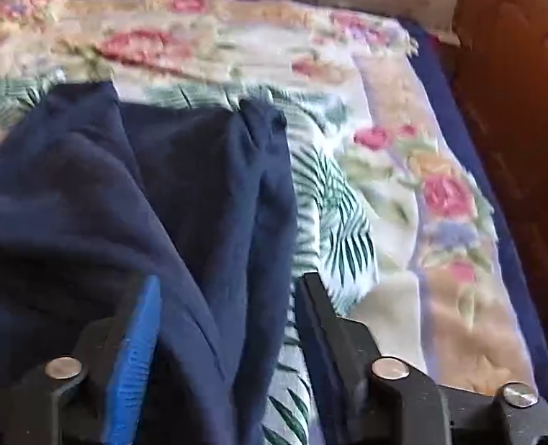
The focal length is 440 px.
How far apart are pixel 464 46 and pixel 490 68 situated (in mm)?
273

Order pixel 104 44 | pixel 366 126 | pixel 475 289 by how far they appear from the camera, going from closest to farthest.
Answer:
1. pixel 475 289
2. pixel 366 126
3. pixel 104 44

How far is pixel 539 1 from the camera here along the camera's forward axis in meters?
1.197

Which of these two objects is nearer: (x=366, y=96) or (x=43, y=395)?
(x=43, y=395)

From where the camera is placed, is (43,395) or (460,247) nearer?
(43,395)

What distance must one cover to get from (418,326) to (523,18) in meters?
1.370

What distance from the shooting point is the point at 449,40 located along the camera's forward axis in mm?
1829

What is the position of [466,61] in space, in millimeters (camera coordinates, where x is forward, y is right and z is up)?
(1771, 871, 685)

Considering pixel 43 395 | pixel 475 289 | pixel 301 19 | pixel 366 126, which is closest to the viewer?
pixel 43 395

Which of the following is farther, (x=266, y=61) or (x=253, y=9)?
(x=253, y=9)

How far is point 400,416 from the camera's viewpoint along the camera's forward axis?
0.227ft

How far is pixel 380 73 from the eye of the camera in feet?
3.705

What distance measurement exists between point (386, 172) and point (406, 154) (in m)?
0.084

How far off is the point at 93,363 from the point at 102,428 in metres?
0.016

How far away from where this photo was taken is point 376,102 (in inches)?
40.58

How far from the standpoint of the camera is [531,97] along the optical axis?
1.299m

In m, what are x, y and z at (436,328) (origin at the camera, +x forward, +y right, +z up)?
(0.507, 0.197, -0.130)

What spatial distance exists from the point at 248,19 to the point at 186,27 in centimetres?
19.9

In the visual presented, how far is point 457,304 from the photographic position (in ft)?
1.752

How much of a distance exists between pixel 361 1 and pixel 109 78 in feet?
4.520

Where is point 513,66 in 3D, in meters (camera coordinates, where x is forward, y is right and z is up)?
(1.405, 0.893, 0.539)

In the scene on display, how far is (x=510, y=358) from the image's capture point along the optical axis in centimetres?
48.3

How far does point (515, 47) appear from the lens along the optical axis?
54.30 inches
